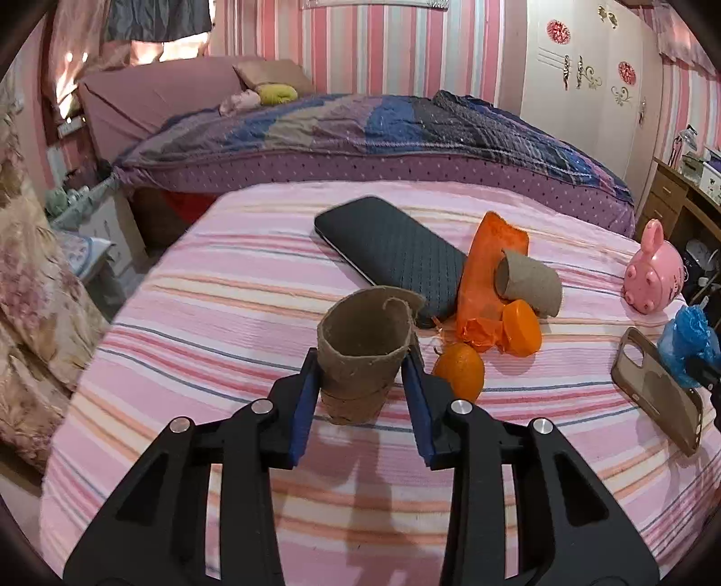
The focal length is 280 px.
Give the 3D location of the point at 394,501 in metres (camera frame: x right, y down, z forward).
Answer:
(0.016, 0.105, 0.106)

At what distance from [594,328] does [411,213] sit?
0.215 m

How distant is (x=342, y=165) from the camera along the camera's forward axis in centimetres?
71.7

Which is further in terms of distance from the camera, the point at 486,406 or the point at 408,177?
the point at 408,177

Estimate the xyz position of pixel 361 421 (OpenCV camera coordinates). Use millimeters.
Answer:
(0, 70, 133)

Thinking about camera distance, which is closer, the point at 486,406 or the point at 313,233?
the point at 486,406

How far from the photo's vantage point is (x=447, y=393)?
84 millimetres

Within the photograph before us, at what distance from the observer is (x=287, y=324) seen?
186 millimetres

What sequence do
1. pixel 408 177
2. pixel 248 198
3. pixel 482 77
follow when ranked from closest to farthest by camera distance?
pixel 248 198, pixel 408 177, pixel 482 77

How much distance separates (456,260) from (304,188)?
8.59 inches

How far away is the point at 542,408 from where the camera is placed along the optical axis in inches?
5.42

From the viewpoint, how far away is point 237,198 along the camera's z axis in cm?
33.2

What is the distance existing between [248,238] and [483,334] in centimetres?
22.6

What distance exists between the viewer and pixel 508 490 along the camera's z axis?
0.337 feet

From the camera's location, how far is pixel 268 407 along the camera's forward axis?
0.075 meters

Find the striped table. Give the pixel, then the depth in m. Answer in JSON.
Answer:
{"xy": [225, 289], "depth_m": 0.208}

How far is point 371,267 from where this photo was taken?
0.699ft

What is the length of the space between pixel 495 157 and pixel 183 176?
101.8 centimetres
